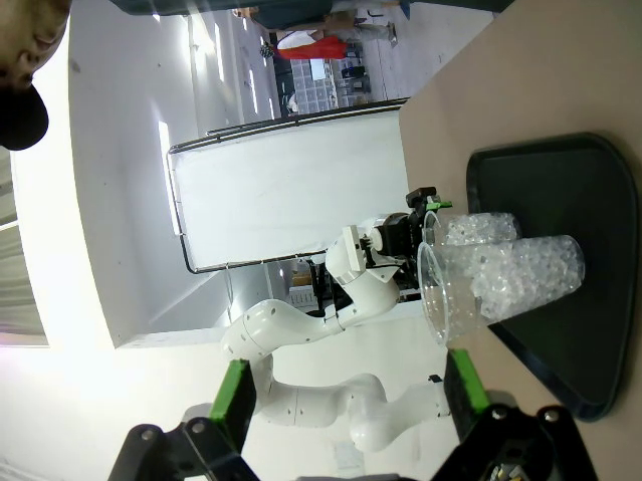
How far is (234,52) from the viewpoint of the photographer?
219.02 inches

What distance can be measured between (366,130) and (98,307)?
2.082 meters

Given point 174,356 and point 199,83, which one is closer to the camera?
point 174,356

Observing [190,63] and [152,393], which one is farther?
[190,63]

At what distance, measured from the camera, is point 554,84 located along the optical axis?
26.5 centimetres

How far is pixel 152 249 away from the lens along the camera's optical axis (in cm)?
272.6

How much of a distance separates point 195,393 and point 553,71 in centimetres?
228.2

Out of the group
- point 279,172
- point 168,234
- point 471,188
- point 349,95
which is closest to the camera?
point 471,188

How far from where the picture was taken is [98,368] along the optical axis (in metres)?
2.037

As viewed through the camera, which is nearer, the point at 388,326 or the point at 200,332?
the point at 388,326

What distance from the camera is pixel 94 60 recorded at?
6.772 ft

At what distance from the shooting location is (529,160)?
342 mm

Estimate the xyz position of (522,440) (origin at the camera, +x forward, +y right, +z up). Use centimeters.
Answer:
(7.7, 5.6, -5.4)

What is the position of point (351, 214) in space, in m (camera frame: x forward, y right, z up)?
(2.362, 0.199, 0.173)

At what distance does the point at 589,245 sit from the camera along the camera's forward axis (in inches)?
10.21

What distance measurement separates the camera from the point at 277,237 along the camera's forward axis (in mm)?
2427

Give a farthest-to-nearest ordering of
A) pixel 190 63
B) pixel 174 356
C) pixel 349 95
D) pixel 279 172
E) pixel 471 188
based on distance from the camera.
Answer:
pixel 349 95, pixel 190 63, pixel 279 172, pixel 174 356, pixel 471 188

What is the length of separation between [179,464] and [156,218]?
3.094 meters

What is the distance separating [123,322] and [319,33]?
3.538 meters

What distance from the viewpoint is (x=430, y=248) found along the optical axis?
0.941ft

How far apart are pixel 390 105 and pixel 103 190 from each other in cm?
204.9

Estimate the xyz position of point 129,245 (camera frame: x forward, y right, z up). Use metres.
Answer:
(2.401, -1.418, -0.029)

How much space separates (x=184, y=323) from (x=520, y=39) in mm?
3277
